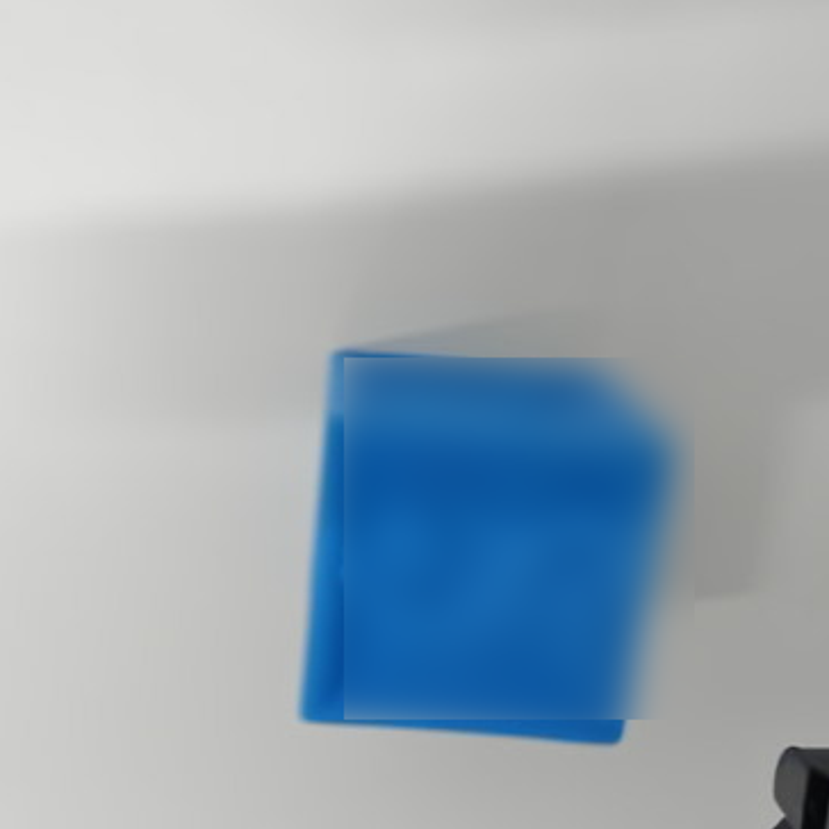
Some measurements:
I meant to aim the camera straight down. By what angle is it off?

14 deg

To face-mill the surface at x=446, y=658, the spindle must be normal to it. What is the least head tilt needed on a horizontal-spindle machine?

88 deg

